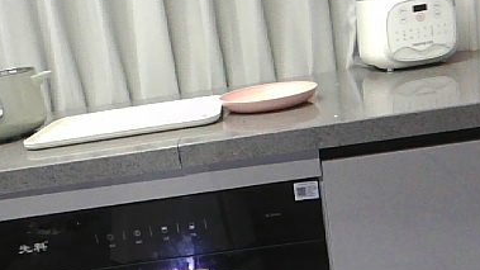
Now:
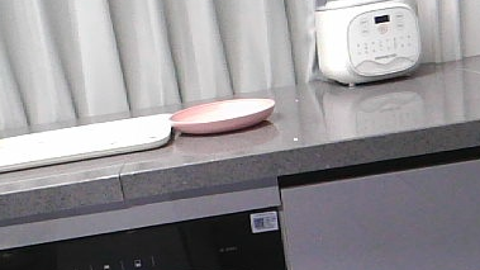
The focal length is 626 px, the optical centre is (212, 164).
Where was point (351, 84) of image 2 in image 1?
[389, 69]
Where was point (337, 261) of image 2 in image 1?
[372, 228]
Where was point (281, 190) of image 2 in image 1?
[322, 162]
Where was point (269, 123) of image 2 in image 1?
[310, 104]
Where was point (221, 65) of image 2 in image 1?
[265, 51]
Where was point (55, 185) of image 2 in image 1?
[121, 154]
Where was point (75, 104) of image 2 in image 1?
[129, 88]
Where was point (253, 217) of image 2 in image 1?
[296, 186]
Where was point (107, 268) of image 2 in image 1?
[164, 229]
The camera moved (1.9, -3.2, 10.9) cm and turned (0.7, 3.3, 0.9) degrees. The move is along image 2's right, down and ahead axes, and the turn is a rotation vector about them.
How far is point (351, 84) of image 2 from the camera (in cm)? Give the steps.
Same point in image 1: (389, 69)
Lens distortion: small
Corrected for the turn = (389, 69) rotated by (-0.7, -3.3, -0.9) degrees = (349, 76)
Parallax in y = 76 − 84 = -8 px, too small to triangulate
Estimated depth ≈ 135.4 cm
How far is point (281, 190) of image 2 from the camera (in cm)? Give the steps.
Same point in image 1: (322, 162)
Lens distortion: small
Corrected for the turn = (322, 162) rotated by (-0.7, -3.3, -0.9) degrees = (285, 168)
Parallax in y = 168 − 190 = -22 px
Pixels from centre = 168 − 164 = 4 px
Depth = (focal length × move down − pixels from centre × move ahead) / parallax = (626 × (-3.2) − 4 × 10.9) / (-22) = (-2003.2 − 43.6) / (-22) = -2046.8 / (-22) = 93.0 cm
